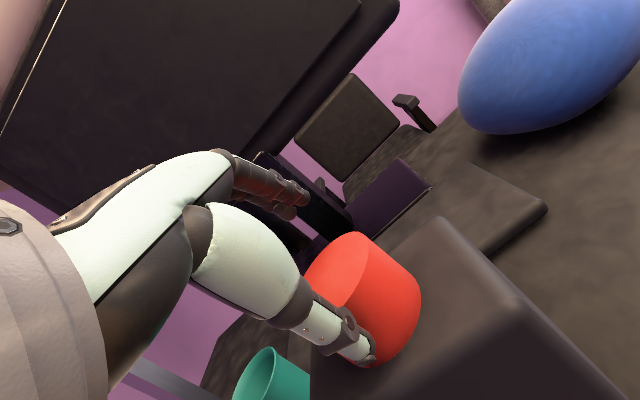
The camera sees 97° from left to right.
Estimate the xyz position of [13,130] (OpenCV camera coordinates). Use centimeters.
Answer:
(-49.7, -11.3, 45.9)

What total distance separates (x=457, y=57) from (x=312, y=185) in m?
2.080

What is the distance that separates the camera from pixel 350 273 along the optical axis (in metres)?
0.136

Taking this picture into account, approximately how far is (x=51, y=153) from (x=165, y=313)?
0.595 meters

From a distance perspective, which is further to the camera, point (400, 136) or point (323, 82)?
point (400, 136)

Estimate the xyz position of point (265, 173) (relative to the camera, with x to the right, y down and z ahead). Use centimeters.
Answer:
(-2.7, -1.3, 14.0)

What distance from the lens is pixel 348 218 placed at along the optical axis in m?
0.551

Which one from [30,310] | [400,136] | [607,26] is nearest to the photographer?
[30,310]

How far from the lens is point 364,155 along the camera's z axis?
5.004 feet

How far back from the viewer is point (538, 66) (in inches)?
11.98

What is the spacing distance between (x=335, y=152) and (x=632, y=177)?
130.9 cm

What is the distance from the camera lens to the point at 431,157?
53.9 cm

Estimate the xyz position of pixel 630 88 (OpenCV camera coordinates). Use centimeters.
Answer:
(33.0, -11.9, 30.1)

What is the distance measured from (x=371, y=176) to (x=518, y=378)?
1.217 meters

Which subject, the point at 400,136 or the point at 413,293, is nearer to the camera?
the point at 413,293

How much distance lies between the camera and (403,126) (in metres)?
1.429

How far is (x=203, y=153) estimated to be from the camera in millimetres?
104

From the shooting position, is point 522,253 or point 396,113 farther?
point 396,113

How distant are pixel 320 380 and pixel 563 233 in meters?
0.250

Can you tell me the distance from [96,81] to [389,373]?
54.6 centimetres

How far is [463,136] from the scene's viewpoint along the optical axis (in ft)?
1.636

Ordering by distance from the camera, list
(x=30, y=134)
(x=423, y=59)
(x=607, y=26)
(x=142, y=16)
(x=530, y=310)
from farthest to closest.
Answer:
(x=423, y=59) → (x=30, y=134) → (x=142, y=16) → (x=607, y=26) → (x=530, y=310)

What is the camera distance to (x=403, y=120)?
2.217 m
